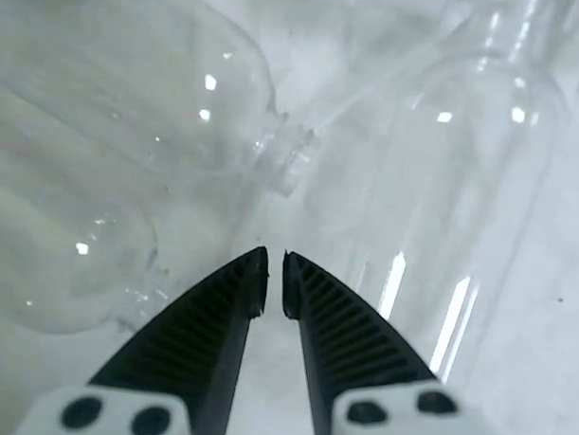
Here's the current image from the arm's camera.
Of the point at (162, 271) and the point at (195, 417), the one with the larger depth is the point at (162, 271).
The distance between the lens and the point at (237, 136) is 136 mm.
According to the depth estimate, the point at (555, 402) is 152 mm from the camera.
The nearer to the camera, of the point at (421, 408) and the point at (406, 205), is the point at (421, 408).
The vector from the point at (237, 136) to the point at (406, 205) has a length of 59 mm.
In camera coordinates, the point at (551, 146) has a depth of 140 mm.
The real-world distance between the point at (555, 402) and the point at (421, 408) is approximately 110 mm.
